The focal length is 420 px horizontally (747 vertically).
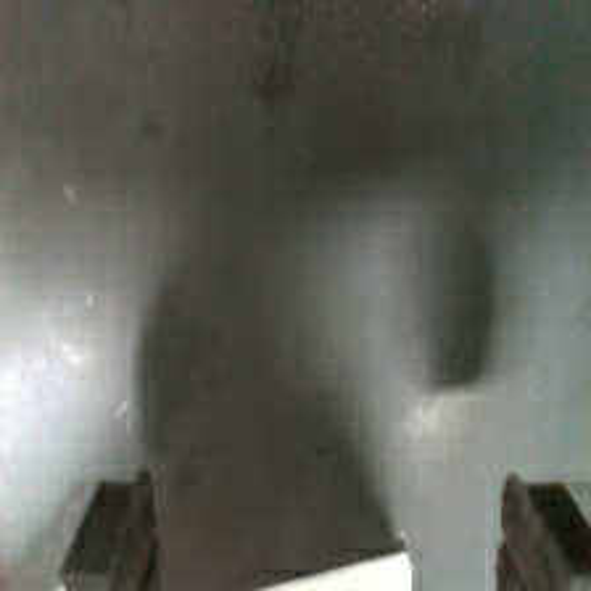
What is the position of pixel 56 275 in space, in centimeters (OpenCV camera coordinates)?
(-4.8, -0.2, 8.3)

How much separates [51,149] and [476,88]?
0.080 meters

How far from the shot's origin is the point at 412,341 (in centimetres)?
9.3

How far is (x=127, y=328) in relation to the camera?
8.7cm

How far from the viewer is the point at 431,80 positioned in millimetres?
80

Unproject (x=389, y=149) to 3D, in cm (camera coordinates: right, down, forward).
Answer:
(1.8, -1.6, 8.2)

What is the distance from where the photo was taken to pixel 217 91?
0.077 metres

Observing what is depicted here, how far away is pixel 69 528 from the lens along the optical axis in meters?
0.098

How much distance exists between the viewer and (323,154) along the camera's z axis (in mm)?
81

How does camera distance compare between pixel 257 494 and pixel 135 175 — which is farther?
pixel 257 494

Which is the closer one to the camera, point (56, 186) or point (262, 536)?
point (56, 186)

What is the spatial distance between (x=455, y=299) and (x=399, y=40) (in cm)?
3.4

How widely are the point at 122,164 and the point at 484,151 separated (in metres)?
0.070

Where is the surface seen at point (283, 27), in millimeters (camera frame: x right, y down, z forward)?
(-3, -27, 75)

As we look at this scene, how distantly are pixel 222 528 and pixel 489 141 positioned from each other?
0.077 m

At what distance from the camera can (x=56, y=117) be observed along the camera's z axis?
76 mm

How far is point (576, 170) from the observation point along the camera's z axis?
8.6 cm

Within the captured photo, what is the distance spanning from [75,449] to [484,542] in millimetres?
101

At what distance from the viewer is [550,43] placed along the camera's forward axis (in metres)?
0.080

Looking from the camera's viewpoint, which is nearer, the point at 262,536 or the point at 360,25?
the point at 360,25

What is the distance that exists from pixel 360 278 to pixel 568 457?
2.48 inches
